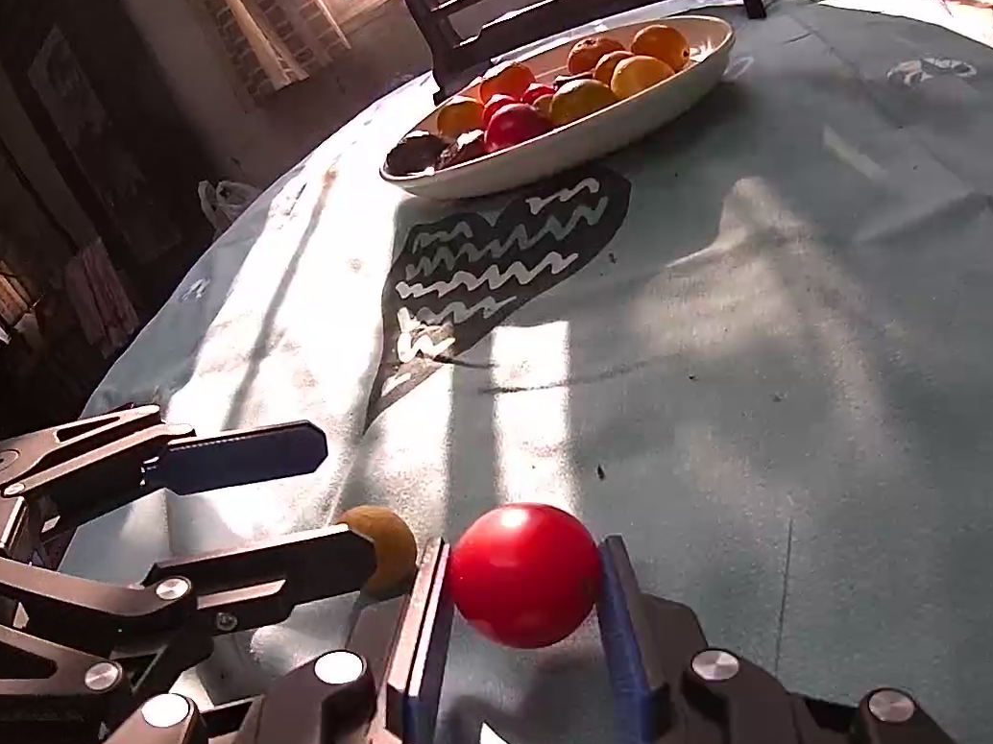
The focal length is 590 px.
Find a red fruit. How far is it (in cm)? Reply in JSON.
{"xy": [523, 575], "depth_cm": 10.5}
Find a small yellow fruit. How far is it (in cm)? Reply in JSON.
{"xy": [395, 544], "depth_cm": 15.8}
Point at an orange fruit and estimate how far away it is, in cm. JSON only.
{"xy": [662, 42], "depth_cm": 33.8}
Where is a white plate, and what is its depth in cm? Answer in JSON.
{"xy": [635, 115], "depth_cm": 26.7}
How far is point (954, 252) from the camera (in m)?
0.15
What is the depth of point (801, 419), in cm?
14.0
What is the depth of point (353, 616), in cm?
16.4
